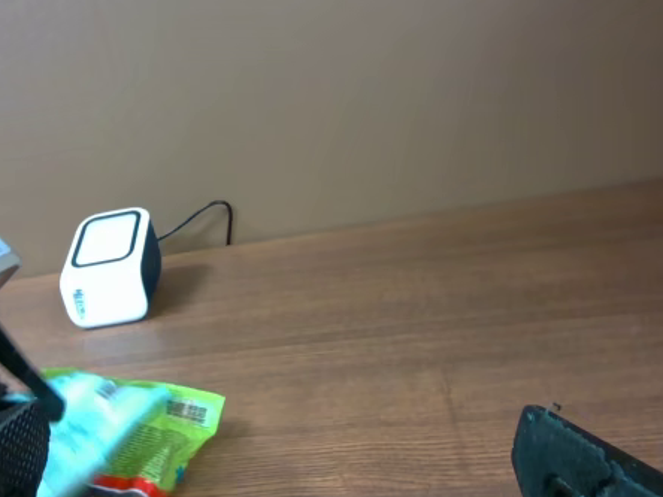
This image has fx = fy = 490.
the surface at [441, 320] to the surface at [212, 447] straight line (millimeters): 215
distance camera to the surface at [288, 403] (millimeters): 359
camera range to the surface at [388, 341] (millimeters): 410
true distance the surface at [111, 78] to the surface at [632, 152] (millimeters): 619
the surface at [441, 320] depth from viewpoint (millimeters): 427
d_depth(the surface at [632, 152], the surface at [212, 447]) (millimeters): 276
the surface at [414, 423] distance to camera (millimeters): 330
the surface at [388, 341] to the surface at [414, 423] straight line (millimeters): 90
